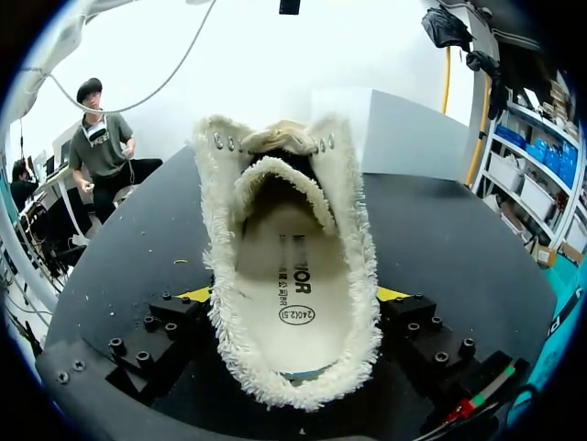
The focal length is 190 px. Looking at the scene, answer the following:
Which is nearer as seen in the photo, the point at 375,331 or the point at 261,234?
the point at 375,331

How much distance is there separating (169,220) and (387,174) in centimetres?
33.9

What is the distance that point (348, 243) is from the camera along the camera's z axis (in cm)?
8.5

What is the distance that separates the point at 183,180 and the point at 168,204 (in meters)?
0.069

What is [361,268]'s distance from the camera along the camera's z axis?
0.078m

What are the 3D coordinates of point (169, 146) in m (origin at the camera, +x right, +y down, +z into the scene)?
(-1.030, -0.587, 1.276)

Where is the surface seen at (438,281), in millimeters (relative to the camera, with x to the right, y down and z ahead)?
(125, 55, 127)

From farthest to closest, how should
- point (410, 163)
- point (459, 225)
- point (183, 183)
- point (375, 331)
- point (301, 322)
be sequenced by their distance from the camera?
point (410, 163), point (183, 183), point (459, 225), point (301, 322), point (375, 331)

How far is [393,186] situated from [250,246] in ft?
0.806

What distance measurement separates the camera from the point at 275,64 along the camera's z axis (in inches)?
41.45

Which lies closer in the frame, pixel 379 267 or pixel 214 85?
pixel 379 267

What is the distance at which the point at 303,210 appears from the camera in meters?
0.141

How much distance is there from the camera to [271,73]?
3.588 ft

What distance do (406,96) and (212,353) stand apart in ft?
6.099

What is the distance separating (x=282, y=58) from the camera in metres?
1.028

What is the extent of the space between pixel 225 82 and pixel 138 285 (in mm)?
1461

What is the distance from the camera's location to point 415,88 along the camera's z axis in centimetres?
114.8

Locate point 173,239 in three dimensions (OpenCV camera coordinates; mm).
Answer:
(-113, 20, 155)

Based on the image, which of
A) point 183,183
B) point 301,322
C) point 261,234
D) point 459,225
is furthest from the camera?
point 183,183

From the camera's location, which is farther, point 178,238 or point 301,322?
point 178,238

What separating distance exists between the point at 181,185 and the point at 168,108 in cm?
142.2

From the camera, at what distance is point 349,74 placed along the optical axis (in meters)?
1.125

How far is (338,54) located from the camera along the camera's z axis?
1.021m
